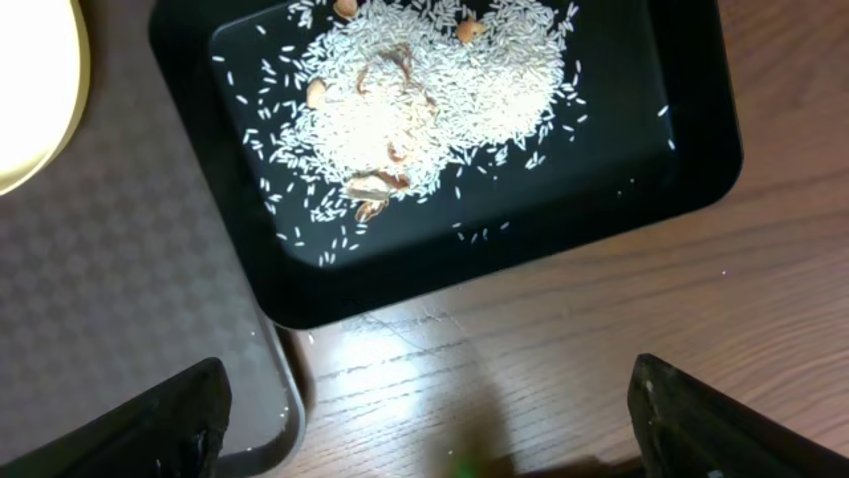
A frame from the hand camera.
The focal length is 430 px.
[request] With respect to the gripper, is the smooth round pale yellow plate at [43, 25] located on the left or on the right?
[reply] Left.
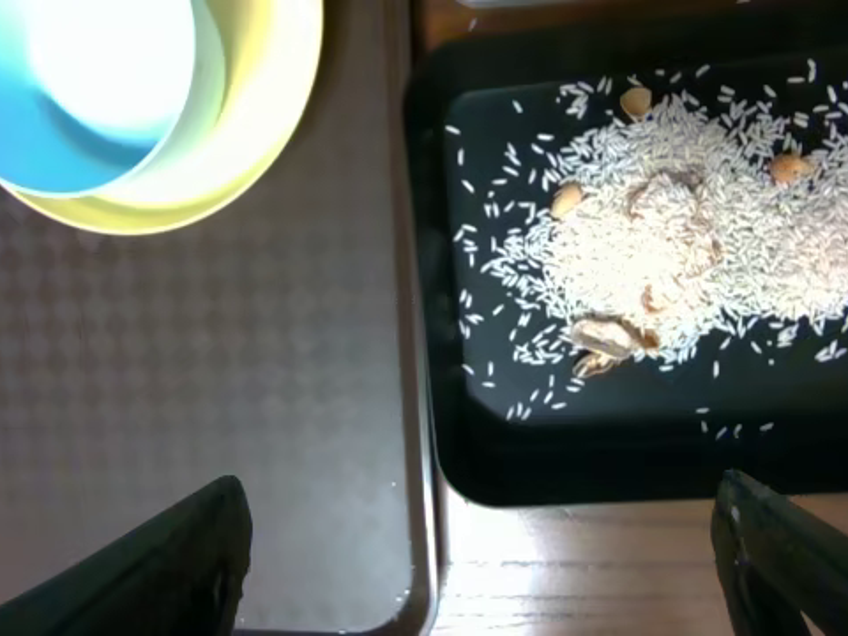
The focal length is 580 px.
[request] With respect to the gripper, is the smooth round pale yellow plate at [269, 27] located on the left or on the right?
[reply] Left.
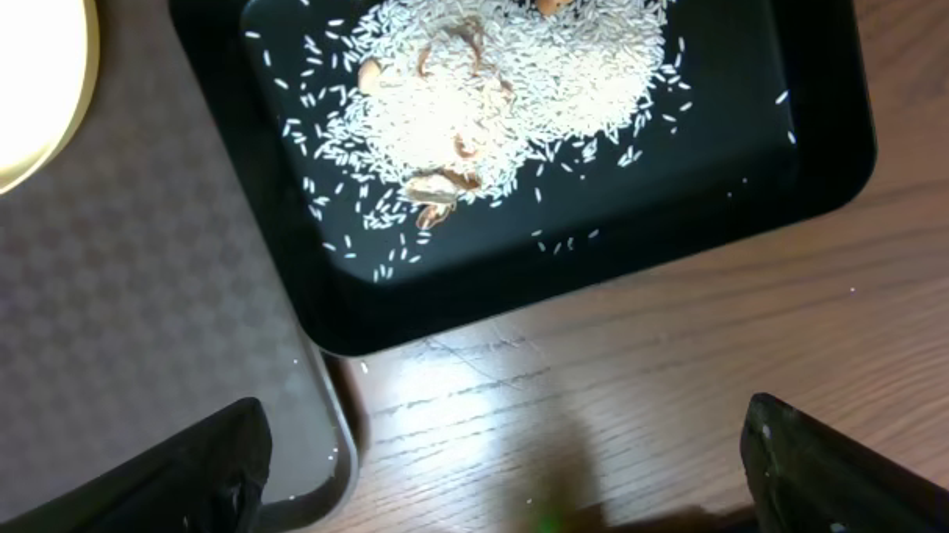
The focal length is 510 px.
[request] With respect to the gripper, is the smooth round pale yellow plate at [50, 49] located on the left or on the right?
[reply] Left.
